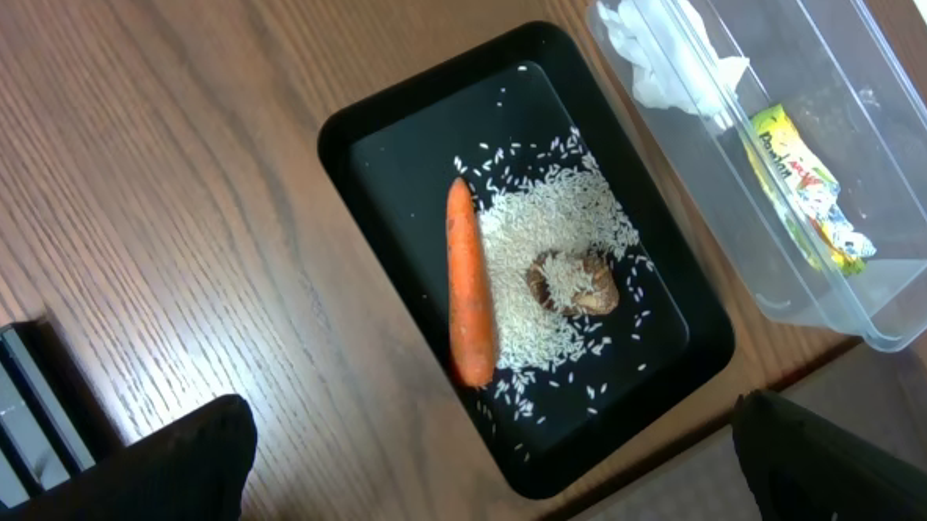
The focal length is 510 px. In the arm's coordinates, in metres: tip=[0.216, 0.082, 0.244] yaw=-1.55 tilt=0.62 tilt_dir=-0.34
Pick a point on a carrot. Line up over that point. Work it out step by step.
Carrot: pixel (469, 278)
Where the gripper would land: (400, 332)
Offset right in the picture ≈ 0.043 m
Offset up in the picture ≈ 0.036 m
Picture right, in the arm's axes = (cos(yaw), sin(yaw)) = (cos(-1.55), sin(-1.55)) = (0.021, -1.000)
Picture up, in the arm's axes = (-sin(yaw), cos(yaw)) = (1.000, 0.021)
Move = offset right × picture right + offset up × picture up = 0.043 × (0.021, -1.000) + 0.036 × (1.000, 0.021) = (0.037, -0.042) m
New position = tip + move = (0.216, 0.082) + (0.037, -0.042) = (0.253, 0.040) m
Length of the move = √(0.037² + (-0.042)²) = 0.056 m
Lined up before moving (within 0.02 m)? 0.056 ≥ 0.02, so no
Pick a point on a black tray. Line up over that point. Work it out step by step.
Black tray: pixel (367, 145)
Where the gripper would land: (400, 332)
Offset right in the picture ≈ -0.025 m
Offset up in the picture ≈ 0.126 m
Picture right, in the arm's axes = (cos(yaw), sin(yaw)) = (cos(-1.55), sin(-1.55)) = (0.021, -1.000)
Picture up, in the arm's axes = (-sin(yaw), cos(yaw)) = (1.000, 0.021)
Move = offset right × picture right + offset up × picture up = -0.025 × (0.021, -1.000) + 0.126 × (1.000, 0.021) = (0.125, 0.028) m
New position = tip + move = (0.216, 0.082) + (0.125, 0.028) = (0.341, 0.110) m
Length of the move = √(0.125² + 0.028²) = 0.128 m
Lined up before moving (within 0.02 m)? 0.128 ≥ 0.02, so no
